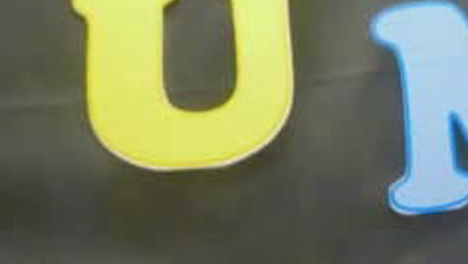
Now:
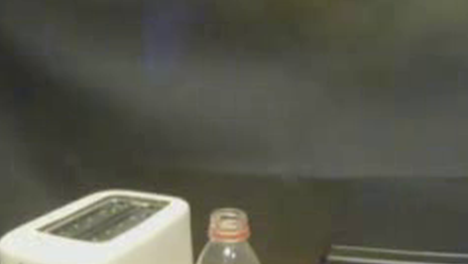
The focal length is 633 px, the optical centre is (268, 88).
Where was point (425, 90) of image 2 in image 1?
[296, 263]
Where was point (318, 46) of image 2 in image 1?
[190, 230]
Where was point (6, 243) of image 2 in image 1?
out of view
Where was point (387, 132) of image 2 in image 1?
out of view
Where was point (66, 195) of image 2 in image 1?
out of view
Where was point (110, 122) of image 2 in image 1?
out of view
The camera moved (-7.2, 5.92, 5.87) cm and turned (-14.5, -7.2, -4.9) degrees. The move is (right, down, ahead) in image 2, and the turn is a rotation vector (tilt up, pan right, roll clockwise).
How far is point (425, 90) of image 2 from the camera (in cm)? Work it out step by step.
Match in image 1: (296, 263)
Lens distortion: too large to triangulate
Depth ≈ 80.1 cm
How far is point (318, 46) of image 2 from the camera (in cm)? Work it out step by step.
Match in image 1: (190, 230)
Lens distortion: too large to triangulate
Depth ≈ 83.0 cm
